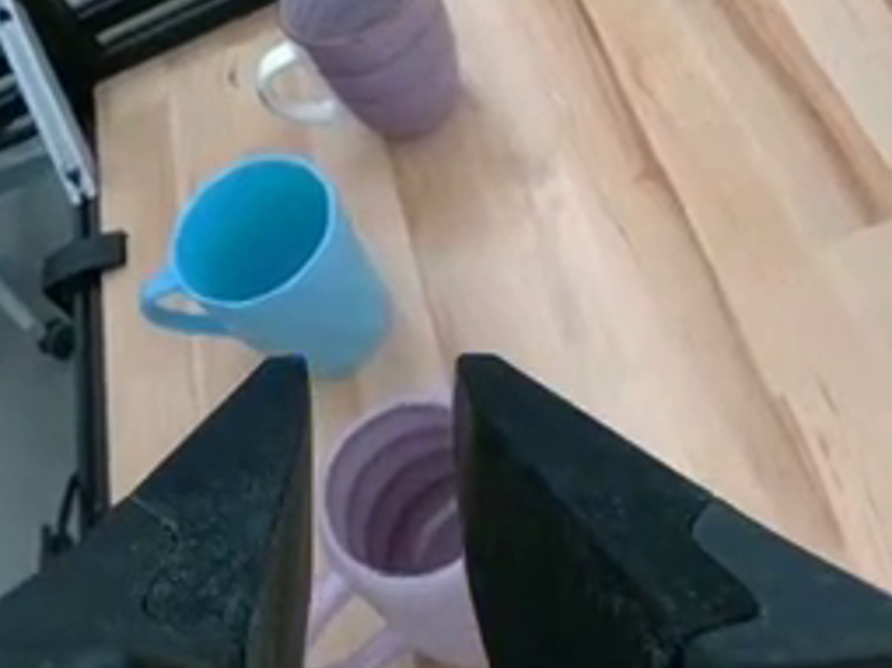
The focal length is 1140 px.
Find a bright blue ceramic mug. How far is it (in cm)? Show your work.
Pixel: (260, 218)
Edge pixels: (177, 226), (384, 290)
Apparent size = √((384 − 177)² + (290 − 226)²) = 217 px
Real size ≈ 11.1 cm
Depth = focal length × real size ÷ apparent size = 1140 × 11.1 ÷ 217 = 58.3 cm
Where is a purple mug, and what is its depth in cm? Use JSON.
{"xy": [390, 522], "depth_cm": 48.8}
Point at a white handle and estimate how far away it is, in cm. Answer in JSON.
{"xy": [306, 110], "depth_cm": 67.9}
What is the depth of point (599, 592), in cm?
7.1
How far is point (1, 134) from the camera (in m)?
1.04
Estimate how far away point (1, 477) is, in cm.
176.2
